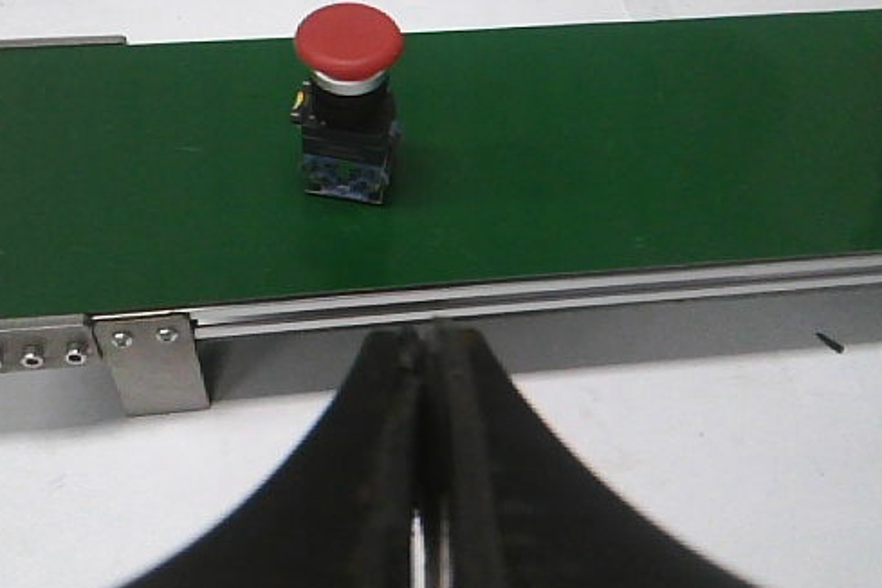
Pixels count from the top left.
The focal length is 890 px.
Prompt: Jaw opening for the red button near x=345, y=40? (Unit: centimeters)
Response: about 3.6 cm

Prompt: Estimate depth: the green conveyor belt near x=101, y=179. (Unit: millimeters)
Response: about 360 mm

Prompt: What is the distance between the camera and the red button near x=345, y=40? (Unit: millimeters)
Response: about 312 mm

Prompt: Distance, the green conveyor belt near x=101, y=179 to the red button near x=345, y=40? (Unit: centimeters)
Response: about 12.2 cm

